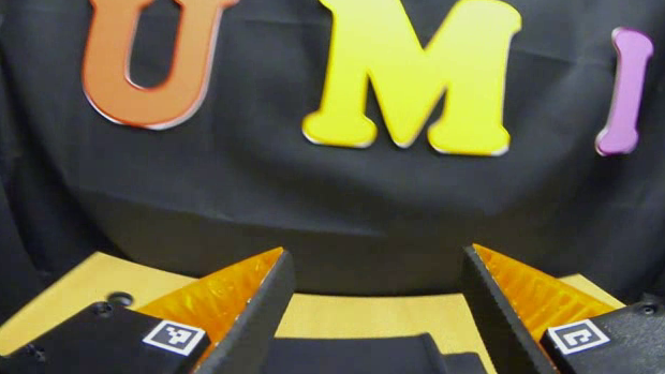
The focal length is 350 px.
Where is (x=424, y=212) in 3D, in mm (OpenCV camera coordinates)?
(156, 54, 582)

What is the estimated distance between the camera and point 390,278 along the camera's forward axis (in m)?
0.639

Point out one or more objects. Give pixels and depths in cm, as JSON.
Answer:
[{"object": "tabletop", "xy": [355, 316], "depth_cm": 60.7}]

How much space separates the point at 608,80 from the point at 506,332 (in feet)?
2.300

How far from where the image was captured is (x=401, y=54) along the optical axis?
19.15 inches

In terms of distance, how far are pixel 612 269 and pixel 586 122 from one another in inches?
20.53

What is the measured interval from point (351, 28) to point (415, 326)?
59.5 cm

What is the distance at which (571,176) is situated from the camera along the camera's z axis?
56.8 centimetres

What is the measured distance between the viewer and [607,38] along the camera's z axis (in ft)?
1.500

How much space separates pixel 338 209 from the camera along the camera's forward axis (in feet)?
1.904

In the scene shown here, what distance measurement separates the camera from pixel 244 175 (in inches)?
22.08

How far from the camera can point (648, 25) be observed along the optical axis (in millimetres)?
439

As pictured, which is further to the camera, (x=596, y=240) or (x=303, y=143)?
(x=596, y=240)

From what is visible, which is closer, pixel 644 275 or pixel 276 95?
pixel 276 95

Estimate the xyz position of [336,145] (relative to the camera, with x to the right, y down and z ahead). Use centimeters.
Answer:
(0.6, -7.5, 54.2)

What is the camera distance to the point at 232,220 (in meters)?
0.591

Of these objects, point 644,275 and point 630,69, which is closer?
point 630,69

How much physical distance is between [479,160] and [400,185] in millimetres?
147
